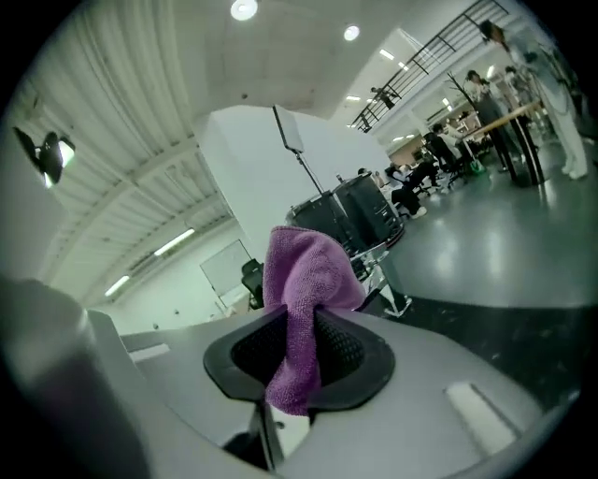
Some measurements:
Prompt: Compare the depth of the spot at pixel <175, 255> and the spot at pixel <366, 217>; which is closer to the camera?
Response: spot at pixel <366, 217>

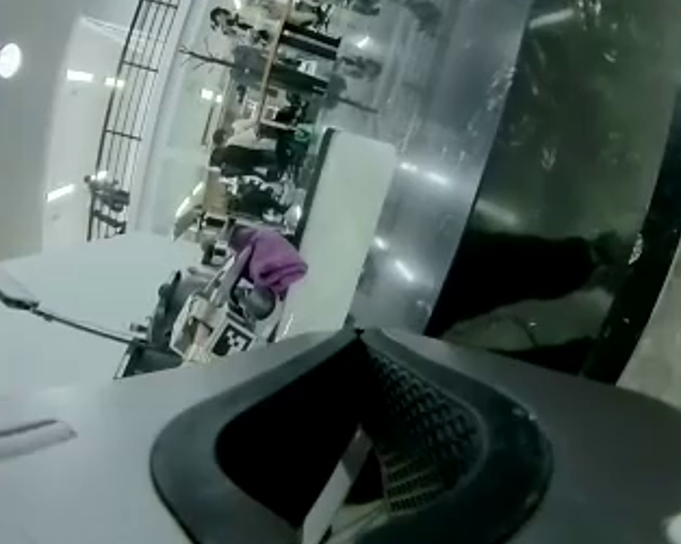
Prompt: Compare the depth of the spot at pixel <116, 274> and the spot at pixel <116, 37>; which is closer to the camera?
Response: spot at pixel <116, 274>

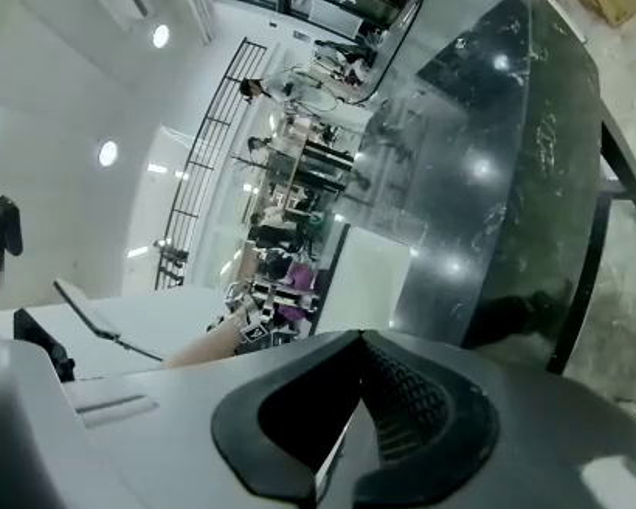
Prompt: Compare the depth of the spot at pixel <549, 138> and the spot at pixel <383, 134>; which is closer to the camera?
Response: spot at pixel <549, 138>

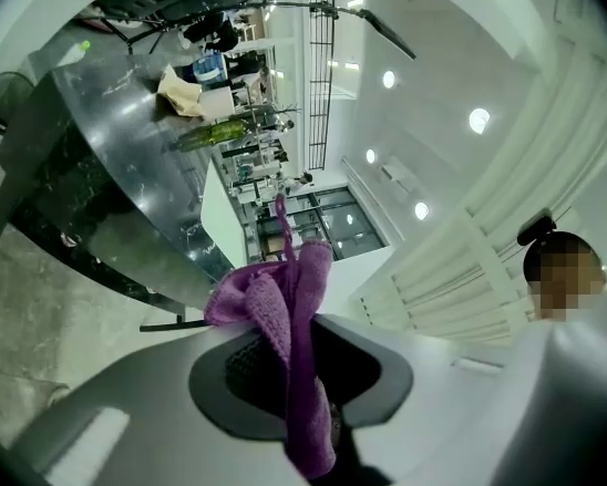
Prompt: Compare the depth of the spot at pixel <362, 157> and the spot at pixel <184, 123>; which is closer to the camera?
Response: spot at pixel <184, 123>

